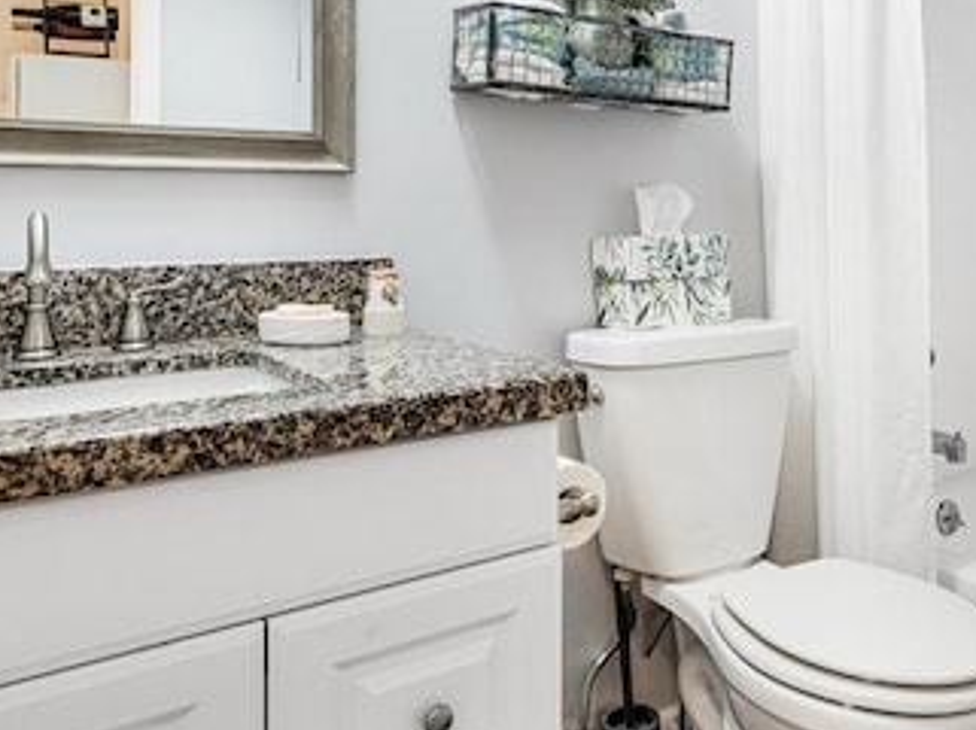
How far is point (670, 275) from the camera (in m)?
1.707
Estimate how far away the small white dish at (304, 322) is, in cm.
126.7
